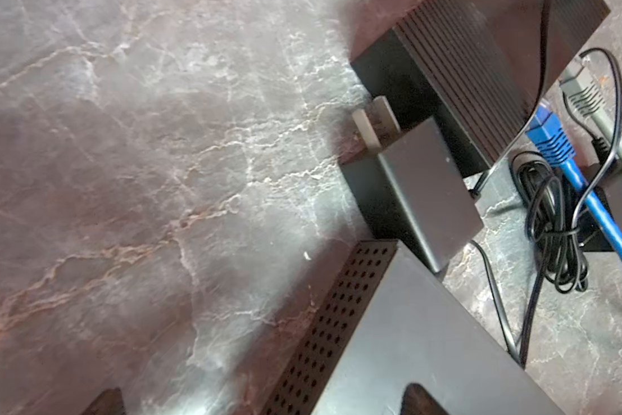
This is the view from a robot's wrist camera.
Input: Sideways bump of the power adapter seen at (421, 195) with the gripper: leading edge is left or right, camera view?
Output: right
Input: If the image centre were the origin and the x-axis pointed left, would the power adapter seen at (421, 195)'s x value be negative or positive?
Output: negative
